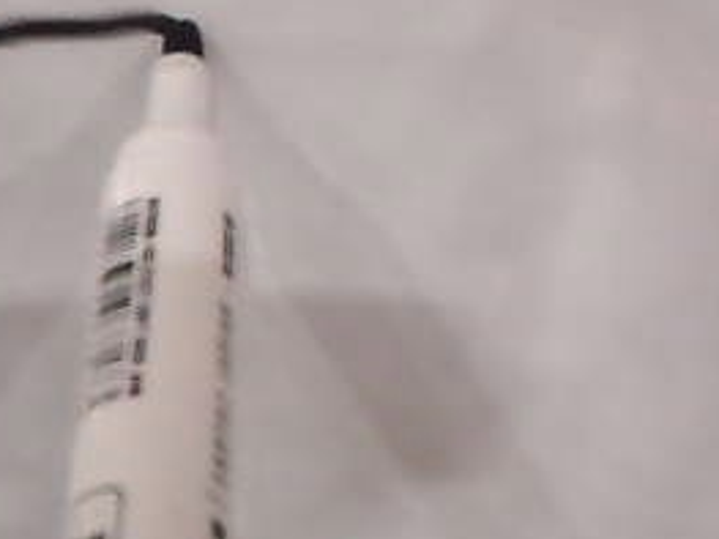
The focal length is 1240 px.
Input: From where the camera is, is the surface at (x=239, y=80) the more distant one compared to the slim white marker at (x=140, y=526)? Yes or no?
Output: yes
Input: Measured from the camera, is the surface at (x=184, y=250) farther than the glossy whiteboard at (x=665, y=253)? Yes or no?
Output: no
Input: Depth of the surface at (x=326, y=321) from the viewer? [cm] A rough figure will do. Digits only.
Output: 16
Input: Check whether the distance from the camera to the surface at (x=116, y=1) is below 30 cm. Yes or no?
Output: yes
